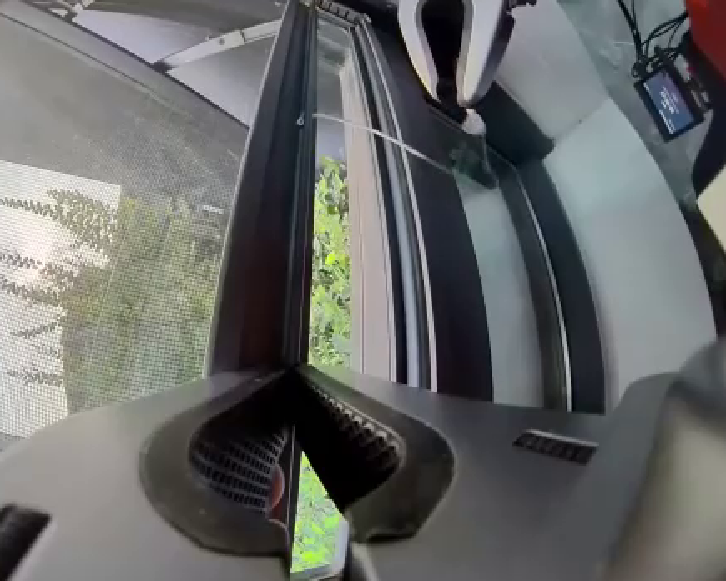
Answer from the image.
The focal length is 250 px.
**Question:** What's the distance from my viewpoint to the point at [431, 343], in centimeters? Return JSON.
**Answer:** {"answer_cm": 15.4}

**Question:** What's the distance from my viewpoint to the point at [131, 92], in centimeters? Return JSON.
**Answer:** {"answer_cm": 25.0}

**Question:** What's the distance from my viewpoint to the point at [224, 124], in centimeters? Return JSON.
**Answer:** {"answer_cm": 41.5}

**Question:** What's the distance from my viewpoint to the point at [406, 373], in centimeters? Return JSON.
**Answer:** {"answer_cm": 16.4}

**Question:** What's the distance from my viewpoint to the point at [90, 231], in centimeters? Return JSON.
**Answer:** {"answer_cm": 22.7}

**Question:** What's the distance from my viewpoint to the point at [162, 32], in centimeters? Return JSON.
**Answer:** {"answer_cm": 20.7}

